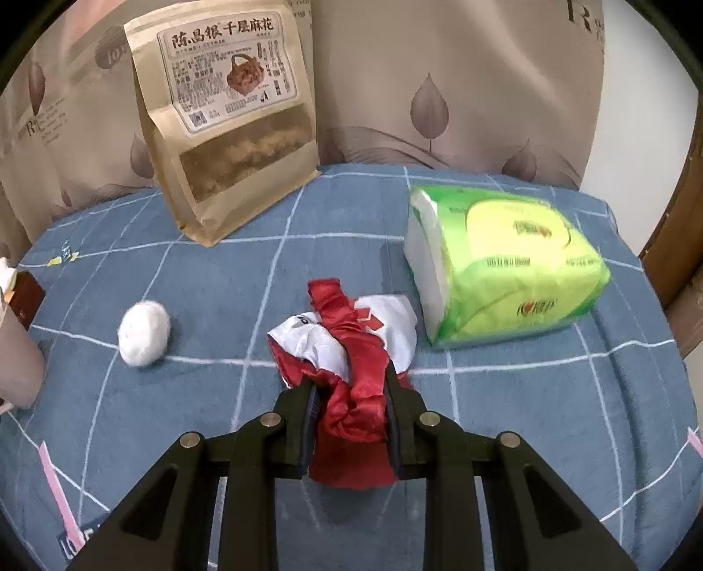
How far is pixel (329, 479) from me, looking through this camera?

3 inches

How far into the scene is pixel (382, 272), counting from the camera?

8 inches

How far from pixel (479, 130) is pixel (382, 272)?

11 inches

What's the camera-distance offset of pixel (479, 130) beyond pixel (309, 256)?

3 inches

What's the range from the camera to pixel (458, 375)?

6 inches

Let me know the depth of pixel (158, 240).

10 inches

